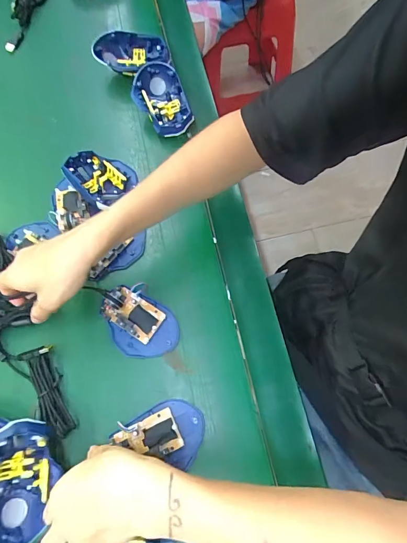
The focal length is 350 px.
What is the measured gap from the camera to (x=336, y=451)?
41.3 centimetres

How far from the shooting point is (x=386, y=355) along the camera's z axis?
1.201 ft

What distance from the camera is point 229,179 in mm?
398

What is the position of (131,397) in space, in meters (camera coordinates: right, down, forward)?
(-0.092, 0.161, 0.442)

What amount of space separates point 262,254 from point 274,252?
0.047 m

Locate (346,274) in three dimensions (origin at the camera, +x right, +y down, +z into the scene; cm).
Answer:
(19.0, 0.5, 46.1)

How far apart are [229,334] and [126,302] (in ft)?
0.452

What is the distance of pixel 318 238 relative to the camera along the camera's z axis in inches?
51.79

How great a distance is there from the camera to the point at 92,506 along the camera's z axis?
0.285 m

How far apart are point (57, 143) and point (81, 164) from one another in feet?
0.292

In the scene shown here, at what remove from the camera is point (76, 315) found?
17.61 inches

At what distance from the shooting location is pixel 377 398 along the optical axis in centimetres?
38.6

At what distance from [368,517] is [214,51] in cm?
116.5

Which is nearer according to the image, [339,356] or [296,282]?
[339,356]

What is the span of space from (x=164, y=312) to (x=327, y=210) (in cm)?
102.6

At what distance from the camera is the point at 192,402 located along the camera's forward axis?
0.406m

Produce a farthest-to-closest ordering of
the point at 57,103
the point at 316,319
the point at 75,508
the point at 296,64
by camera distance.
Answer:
the point at 296,64 > the point at 57,103 > the point at 316,319 > the point at 75,508

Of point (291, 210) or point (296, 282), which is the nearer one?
point (296, 282)

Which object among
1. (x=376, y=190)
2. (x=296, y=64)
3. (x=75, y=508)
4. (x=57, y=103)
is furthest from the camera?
(x=296, y=64)

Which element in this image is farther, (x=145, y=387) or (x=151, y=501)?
(x=145, y=387)

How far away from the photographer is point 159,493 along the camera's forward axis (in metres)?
0.266

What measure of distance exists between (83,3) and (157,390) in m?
0.690

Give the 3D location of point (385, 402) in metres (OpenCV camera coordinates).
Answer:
(0.201, 0.145, 0.382)
